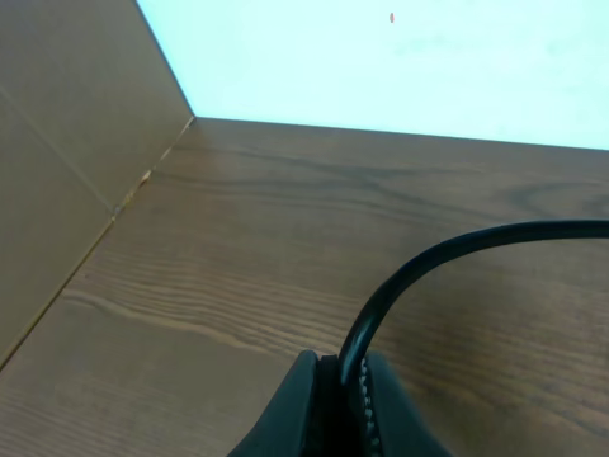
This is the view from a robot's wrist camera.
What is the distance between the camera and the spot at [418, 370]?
0.384 metres
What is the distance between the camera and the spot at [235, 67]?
0.608 metres
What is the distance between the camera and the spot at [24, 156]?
0.482 metres
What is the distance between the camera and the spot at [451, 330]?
0.399 metres
